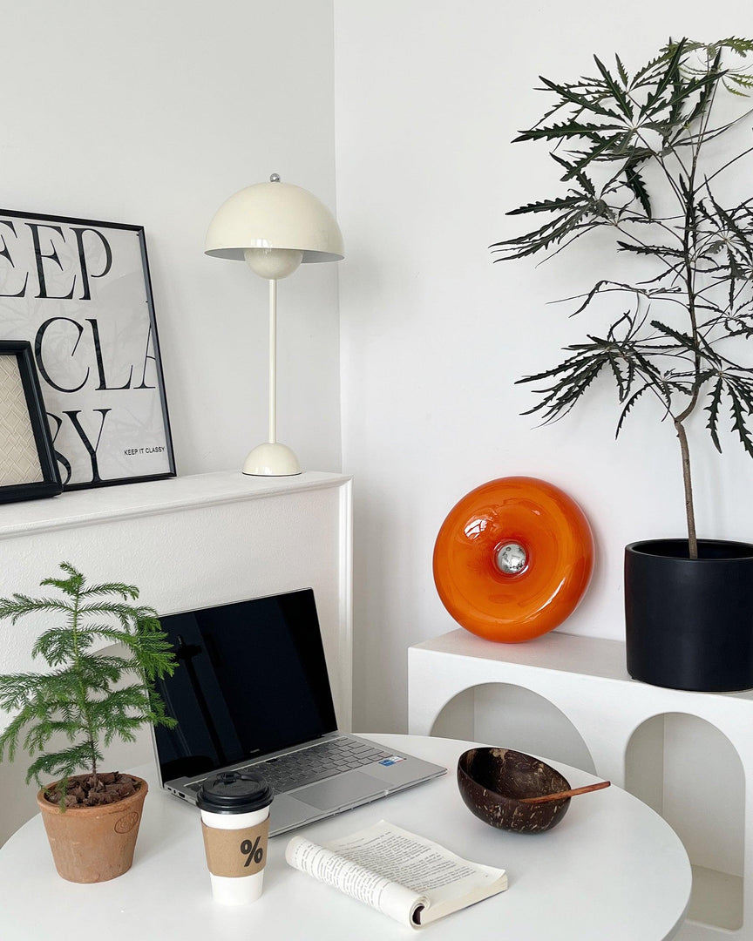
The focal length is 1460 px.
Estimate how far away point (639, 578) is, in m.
2.000
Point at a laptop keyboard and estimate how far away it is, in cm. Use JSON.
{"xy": [316, 763], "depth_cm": 182.6}
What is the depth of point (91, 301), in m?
2.072
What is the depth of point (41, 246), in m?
2.008
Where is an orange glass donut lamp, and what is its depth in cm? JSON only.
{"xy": [513, 558], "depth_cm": 221.3}
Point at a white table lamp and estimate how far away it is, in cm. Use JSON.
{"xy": [274, 255], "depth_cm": 216.6}
